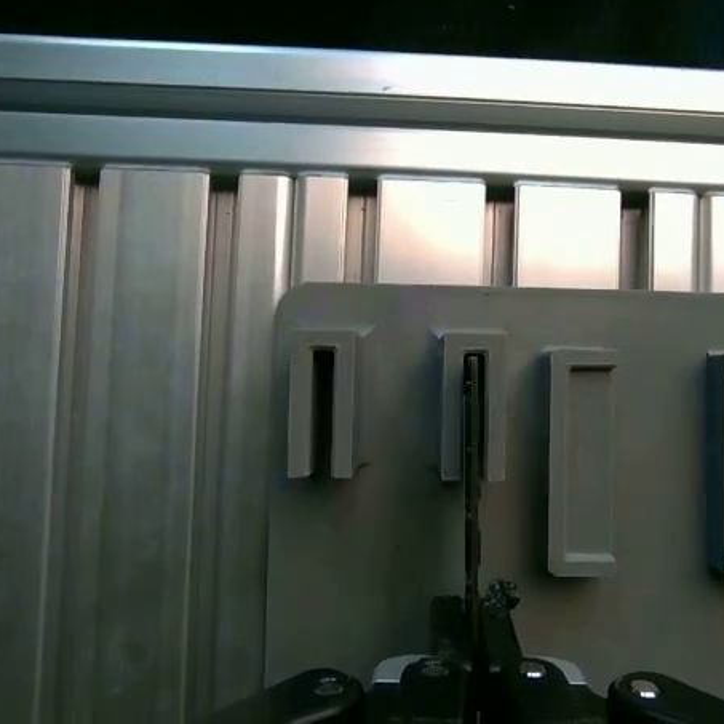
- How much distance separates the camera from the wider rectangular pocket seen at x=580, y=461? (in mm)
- Around 165 millimeters
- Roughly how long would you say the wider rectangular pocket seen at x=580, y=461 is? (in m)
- Around 0.058 meters
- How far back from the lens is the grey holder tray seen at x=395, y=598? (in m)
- Around 0.170 meters
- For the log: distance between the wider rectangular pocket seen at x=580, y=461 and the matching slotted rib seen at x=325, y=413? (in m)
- Around 0.067 meters
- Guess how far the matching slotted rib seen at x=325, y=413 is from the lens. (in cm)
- Around 16.0 centimeters
